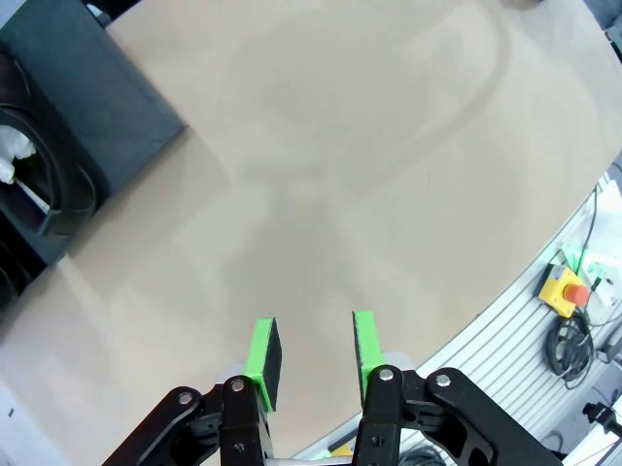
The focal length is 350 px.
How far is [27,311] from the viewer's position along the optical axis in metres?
0.361

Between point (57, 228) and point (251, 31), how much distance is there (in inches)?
11.94

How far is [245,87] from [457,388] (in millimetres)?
373

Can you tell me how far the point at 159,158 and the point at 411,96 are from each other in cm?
30.5

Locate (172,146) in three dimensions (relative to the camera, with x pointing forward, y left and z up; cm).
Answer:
(36.8, 15.9, 10.5)

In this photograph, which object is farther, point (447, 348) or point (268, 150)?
point (447, 348)

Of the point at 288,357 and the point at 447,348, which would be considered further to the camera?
the point at 447,348

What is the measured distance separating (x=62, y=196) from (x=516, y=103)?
21.04 inches

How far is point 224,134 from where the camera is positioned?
37.4 centimetres

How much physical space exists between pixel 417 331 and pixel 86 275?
41.8 centimetres

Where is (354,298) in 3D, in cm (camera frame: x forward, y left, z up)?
(40.6, -4.8, -7.0)

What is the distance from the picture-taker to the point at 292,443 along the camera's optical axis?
16.35 inches

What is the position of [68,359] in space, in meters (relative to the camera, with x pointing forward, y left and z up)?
(0.373, 0.328, -0.162)

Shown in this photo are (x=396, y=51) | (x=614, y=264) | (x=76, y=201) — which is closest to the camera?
(x=76, y=201)

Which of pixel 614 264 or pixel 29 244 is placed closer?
pixel 29 244

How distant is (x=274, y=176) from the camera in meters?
0.384

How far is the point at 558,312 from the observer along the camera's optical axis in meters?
0.545

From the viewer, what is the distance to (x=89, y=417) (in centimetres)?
38.2

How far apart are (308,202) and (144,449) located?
33.3 centimetres

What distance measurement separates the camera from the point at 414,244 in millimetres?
408

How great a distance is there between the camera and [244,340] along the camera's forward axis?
1.301 feet

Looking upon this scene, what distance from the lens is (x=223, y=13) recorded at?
359 mm

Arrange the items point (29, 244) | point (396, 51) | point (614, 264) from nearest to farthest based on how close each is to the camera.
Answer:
point (29, 244), point (396, 51), point (614, 264)
